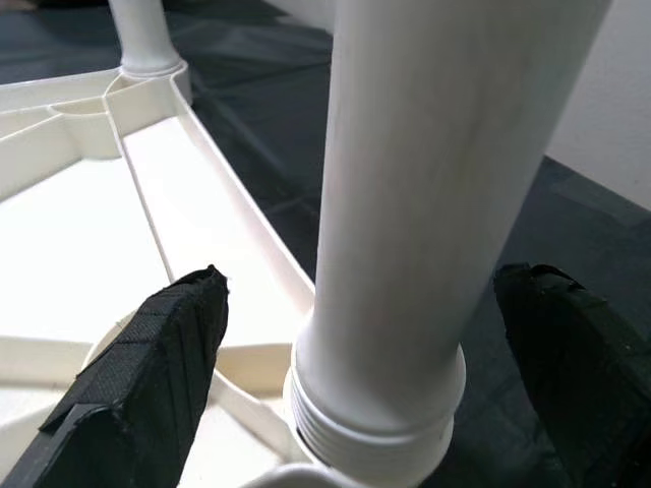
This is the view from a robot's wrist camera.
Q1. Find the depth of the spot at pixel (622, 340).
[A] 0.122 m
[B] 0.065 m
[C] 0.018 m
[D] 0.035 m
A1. [B]

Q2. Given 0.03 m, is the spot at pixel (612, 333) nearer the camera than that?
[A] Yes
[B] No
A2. [B]

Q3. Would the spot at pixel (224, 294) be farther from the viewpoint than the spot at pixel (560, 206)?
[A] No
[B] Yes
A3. [A]

